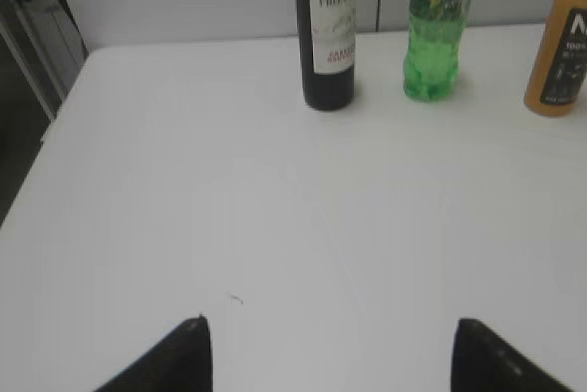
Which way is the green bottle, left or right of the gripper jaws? right
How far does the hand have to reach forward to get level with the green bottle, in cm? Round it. 41
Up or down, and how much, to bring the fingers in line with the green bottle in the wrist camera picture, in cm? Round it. 9 up
